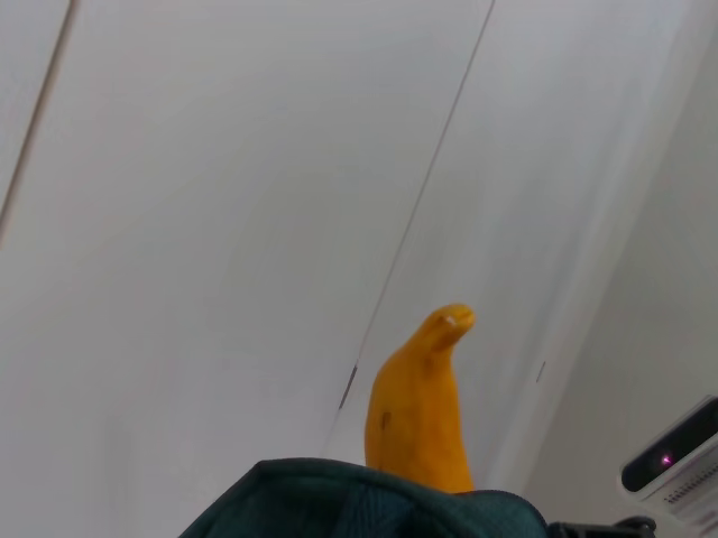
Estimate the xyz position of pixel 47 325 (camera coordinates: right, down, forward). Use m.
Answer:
(-0.148, 0.026, 0.335)

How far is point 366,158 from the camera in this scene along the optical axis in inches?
20.44

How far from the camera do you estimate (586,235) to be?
3.979ft

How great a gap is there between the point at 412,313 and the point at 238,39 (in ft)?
1.275

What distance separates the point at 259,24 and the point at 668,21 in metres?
0.996

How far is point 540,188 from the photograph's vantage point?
89.6 cm

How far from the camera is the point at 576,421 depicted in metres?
1.626

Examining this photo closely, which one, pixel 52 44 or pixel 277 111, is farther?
pixel 277 111

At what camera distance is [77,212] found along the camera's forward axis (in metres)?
0.325

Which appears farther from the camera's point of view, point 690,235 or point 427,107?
point 690,235

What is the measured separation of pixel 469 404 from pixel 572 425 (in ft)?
2.496

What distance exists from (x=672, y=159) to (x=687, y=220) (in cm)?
14.5

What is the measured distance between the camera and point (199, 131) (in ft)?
1.212

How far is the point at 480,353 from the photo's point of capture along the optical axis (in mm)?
938

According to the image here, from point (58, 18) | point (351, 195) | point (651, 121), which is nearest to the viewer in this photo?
point (58, 18)

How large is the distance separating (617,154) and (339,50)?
0.870m

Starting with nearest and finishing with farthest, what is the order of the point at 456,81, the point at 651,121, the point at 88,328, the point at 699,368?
the point at 88,328 → the point at 456,81 → the point at 651,121 → the point at 699,368

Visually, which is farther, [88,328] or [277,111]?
[277,111]

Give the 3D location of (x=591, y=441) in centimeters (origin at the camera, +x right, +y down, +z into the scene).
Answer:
(55.9, 39.4, 160.5)

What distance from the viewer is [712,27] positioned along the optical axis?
1.508 metres

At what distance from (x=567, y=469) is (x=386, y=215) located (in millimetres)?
1262

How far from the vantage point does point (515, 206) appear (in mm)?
840

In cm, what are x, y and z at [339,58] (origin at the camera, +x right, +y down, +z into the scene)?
(-0.8, -14.0, 44.8)
